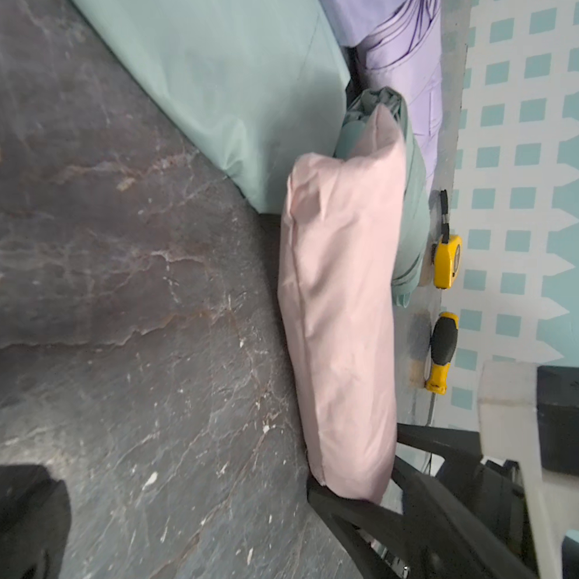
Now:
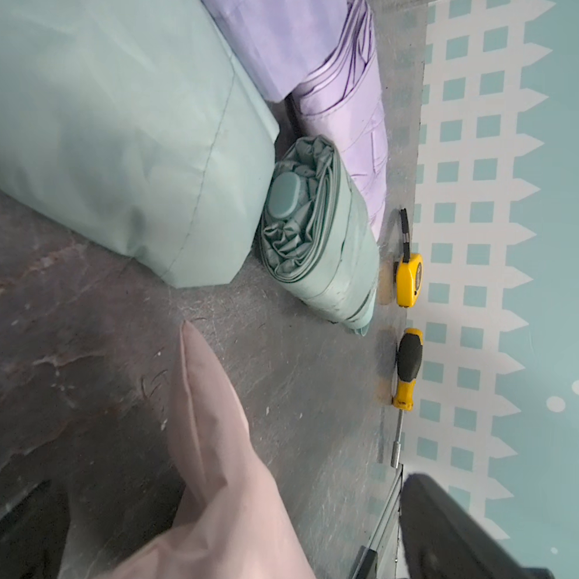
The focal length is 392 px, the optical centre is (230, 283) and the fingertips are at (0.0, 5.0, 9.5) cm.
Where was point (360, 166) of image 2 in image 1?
[419, 125]
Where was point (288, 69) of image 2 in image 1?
[367, 12]
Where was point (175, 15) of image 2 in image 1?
out of view
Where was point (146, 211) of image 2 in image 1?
[244, 131]
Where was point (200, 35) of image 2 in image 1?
out of view
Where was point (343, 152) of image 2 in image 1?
[408, 104]
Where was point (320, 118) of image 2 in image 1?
[385, 72]
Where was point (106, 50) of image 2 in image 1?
out of view
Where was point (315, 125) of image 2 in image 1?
[379, 80]
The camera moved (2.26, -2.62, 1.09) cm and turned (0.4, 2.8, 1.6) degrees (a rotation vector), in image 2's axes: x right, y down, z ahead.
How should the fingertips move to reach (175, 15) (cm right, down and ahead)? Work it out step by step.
Match in image 1: out of view, so can't triangulate
Depth by eye ≈ 12.1 cm
Right of the camera ≈ -1.7 cm
Down from the camera ≈ -7.8 cm
Offset = (right, down, depth) - fingertips = (-1.7, -7.8, 12.1) - (0.0, 5.0, 9.5) = (-1.7, -12.8, 2.6) cm
If I closed now, would that point be between the fingertips? no
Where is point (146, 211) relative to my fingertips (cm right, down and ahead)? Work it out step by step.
Match in image 1: (244, 131)
Lens distortion: small
With the camera's turn undone = (244, 131) rotated by (-0.4, -2.8, -1.6) degrees = (221, 134)
Shift in y = 134 - 211 = -77 px
Pixels from centre = 134 - 283 = -149 px
Depth = (focal length · move down - pixels from centre · move ahead) / shift = (392 · (-2.62) - (-149) · 1.09) / (-77) = (-1027.04 - (-162.41)) / (-77) = -864.63 / (-77) = 11.2 cm
Right of the camera ≈ -2.4 cm
Down from the camera ≈ -1.9 cm
Offset = (right, down, depth) - fingertips = (-2.4, -1.9, 11.2) - (0.0, 5.0, 9.5) = (-2.4, -6.9, 1.7) cm
If I closed now, would that point be between the fingertips? no
